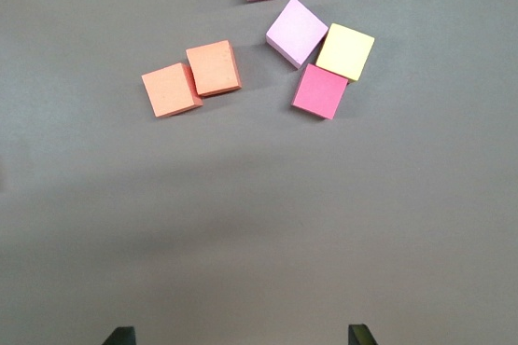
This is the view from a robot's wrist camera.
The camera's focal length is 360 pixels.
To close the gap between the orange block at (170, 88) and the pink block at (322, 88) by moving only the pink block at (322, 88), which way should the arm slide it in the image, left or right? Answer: left
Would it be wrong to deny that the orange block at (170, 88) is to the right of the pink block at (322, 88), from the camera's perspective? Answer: no
